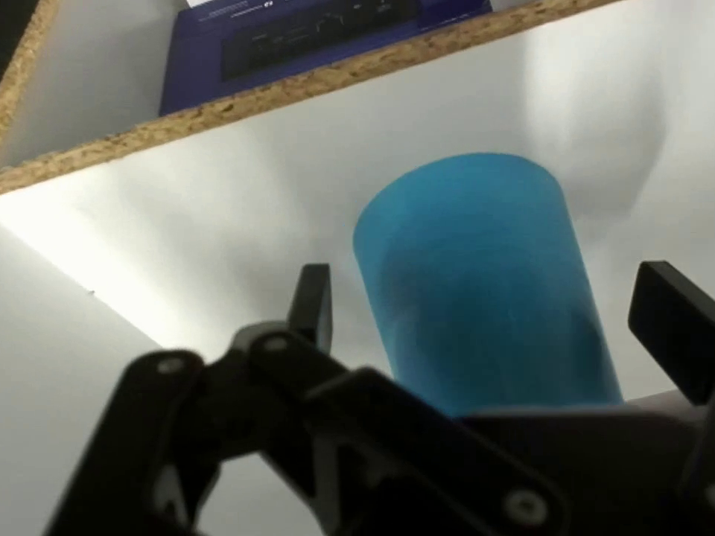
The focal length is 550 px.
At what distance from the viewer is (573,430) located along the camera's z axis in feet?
0.29

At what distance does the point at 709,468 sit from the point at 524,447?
0.03 m

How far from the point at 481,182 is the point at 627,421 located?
9.4 cm

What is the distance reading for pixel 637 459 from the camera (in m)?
0.08

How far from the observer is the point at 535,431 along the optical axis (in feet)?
0.29

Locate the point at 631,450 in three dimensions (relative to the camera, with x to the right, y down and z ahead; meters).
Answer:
(0.043, 0.029, 0.083)

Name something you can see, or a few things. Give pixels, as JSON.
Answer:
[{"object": "cup", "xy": [481, 269]}]

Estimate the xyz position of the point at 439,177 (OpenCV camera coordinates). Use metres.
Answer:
(0.026, -0.028, 0.169)

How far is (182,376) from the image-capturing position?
103 mm

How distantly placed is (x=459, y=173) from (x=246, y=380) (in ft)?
0.32

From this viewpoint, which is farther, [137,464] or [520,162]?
[520,162]

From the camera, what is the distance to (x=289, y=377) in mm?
100

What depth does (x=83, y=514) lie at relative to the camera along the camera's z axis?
75 mm

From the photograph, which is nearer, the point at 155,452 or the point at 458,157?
the point at 155,452

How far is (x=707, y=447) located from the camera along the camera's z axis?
74 millimetres

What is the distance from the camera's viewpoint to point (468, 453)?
0.07 meters

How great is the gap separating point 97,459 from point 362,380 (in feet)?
0.14
